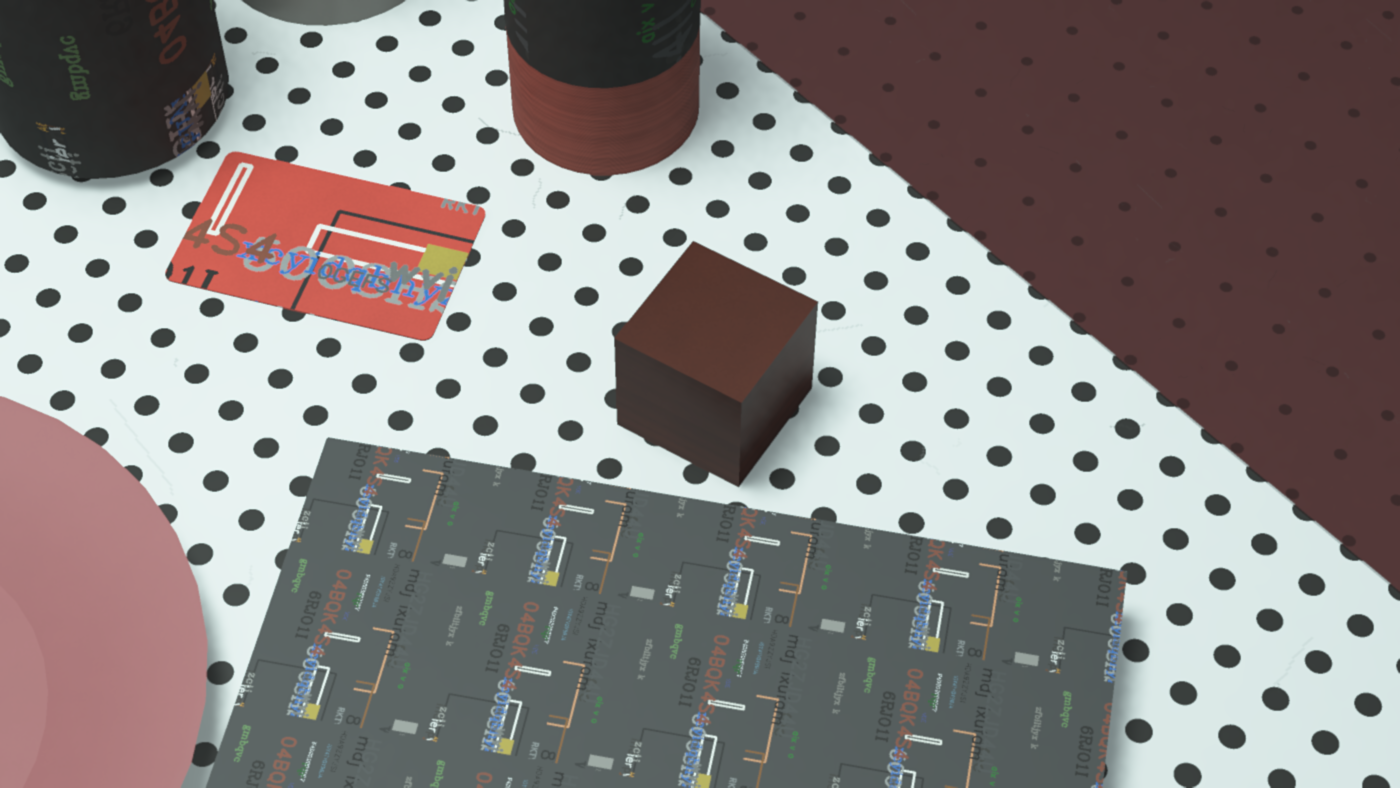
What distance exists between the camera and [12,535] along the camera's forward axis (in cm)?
70.8

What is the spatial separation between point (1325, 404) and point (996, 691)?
4.164 ft

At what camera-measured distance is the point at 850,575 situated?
0.686 metres

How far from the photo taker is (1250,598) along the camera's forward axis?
2.326 feet

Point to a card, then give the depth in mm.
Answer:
[327,245], 780 mm

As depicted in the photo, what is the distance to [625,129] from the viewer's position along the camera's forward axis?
2.566 ft

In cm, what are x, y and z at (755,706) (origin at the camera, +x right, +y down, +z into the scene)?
(1.4, 8.1, 66.2)

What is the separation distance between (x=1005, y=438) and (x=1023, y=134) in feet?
4.320

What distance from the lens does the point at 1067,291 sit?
1934 mm

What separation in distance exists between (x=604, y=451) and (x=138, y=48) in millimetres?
182

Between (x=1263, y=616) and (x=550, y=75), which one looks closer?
(x=1263, y=616)

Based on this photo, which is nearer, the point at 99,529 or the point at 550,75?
the point at 99,529

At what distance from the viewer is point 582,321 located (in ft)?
2.508

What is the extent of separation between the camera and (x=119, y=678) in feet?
2.226

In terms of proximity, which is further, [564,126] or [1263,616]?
[564,126]

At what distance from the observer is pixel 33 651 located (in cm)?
69.2

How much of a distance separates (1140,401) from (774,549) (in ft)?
0.425

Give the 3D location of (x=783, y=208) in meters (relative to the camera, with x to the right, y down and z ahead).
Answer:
(0.026, -0.058, 0.791)
